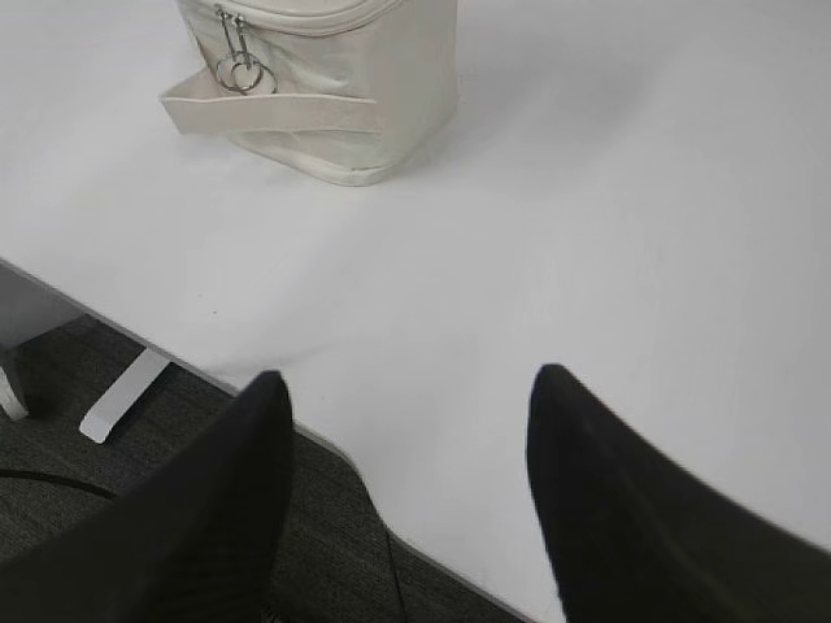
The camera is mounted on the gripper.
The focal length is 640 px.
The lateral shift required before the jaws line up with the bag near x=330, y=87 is 0.04 m left.
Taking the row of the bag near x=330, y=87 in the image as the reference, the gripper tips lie below it.
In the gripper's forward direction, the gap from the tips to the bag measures 0.29 m.
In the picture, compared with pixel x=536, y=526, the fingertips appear higher.
